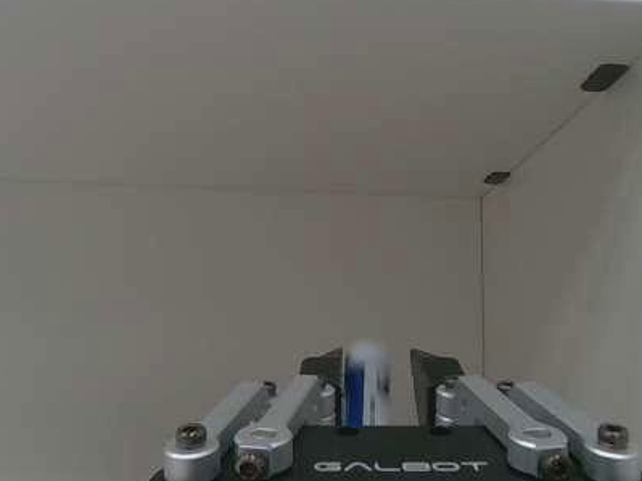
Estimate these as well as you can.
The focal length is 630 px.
Input: Depth reading at the spot at <60, 103>?
a) 58.9 centimetres b) 28.1 centimetres
Output: b
Input: What is the distance between the camera and the spot at <324, 100>?
a) 26.7 centimetres b) 8.3 centimetres c) 4.6 centimetres d) 14.9 centimetres
Output: a
Input: what is distance between the spot at <184, 250> and the spot at <208, 100>
a) 40.3 centimetres b) 25.0 centimetres c) 9.6 centimetres d) 15.5 centimetres
Output: d
Input: Tell me the distance between the spot at <324, 100> and the spot at <626, 160>.
a) 7.7 centimetres b) 30.9 centimetres c) 19.4 centimetres d) 12.2 centimetres
Output: d
